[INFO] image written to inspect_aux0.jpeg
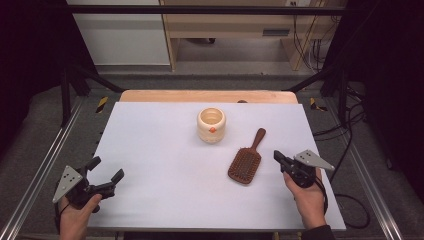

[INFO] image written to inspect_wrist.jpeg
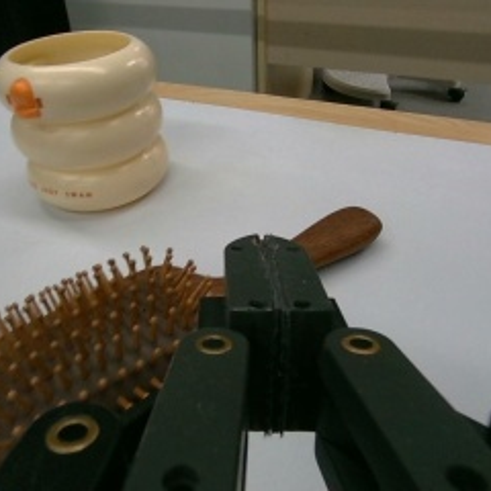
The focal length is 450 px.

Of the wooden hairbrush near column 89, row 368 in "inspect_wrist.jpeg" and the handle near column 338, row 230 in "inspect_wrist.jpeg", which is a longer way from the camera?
the handle
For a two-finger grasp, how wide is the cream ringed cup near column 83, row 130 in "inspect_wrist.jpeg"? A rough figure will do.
around 10 cm
